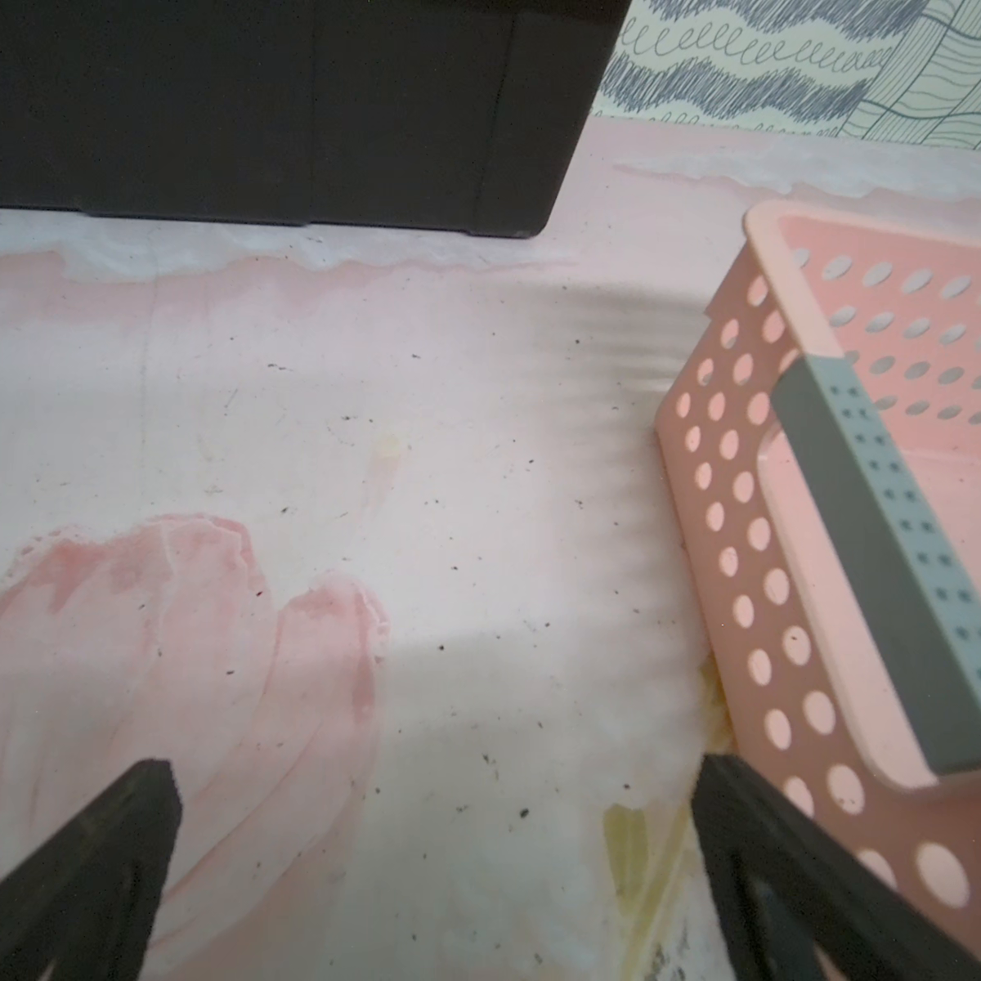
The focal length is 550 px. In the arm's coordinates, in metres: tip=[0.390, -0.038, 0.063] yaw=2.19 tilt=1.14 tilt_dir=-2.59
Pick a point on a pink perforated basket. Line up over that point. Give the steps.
Pink perforated basket: pixel (734, 542)
Spot straight below the gripper: (410, 834)
Offset right in the picture ≈ 0.093 m
Offset up in the picture ≈ 0.066 m
Picture right, in the arm's axes = (cos(yaw), sin(yaw)) = (cos(2.19), sin(2.19)) = (-0.580, 0.814)
Picture up, in the arm's axes = (-sin(yaw), cos(yaw)) = (-0.814, -0.580)
Move = offset right × picture right + offset up × picture up = 0.093 × (-0.580, 0.814) + 0.066 × (-0.814, -0.580) = (-0.108, 0.037) m
Goal = tip + move = (0.390, -0.038) + (-0.108, 0.037) = (0.282, -0.001) m
Distance to move = √((-0.108)² + 0.037²) = 0.114 m
Lined up already (within 0.02 m)? 0.114 ≥ 0.02, so no
